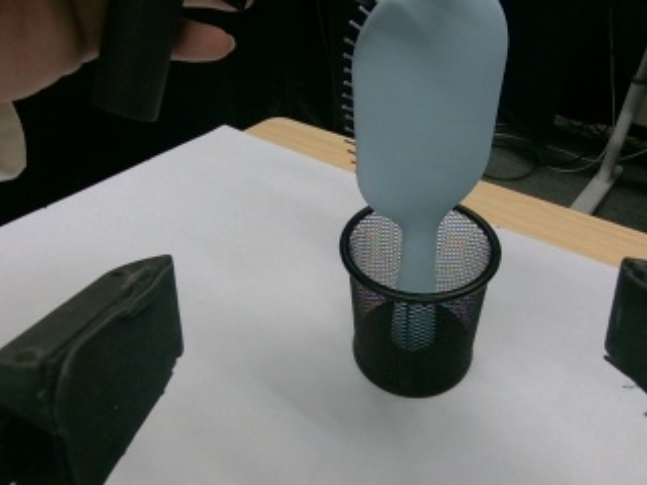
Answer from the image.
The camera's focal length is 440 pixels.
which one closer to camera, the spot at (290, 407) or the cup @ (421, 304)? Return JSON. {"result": "cup @ (421, 304)"}
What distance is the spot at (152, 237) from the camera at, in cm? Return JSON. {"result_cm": 43.3}
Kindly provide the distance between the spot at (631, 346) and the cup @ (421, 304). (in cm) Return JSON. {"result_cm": 13.9}
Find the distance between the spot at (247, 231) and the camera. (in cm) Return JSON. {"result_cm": 42.9}
